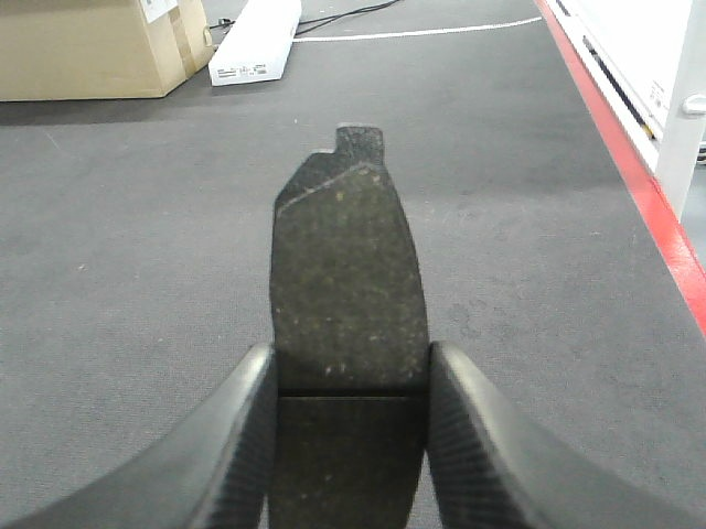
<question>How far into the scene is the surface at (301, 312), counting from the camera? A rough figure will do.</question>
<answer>About 12 cm</answer>
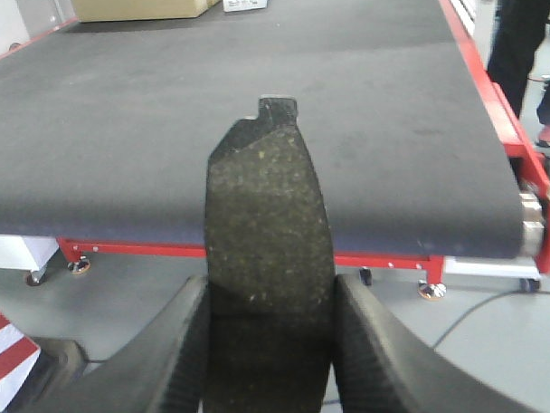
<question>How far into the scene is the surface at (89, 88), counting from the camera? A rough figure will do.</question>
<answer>About 102 cm</answer>
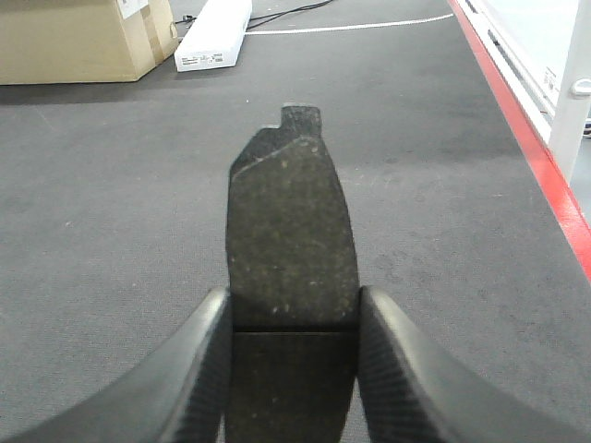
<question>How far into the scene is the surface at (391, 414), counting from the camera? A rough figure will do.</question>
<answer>About 9 cm</answer>
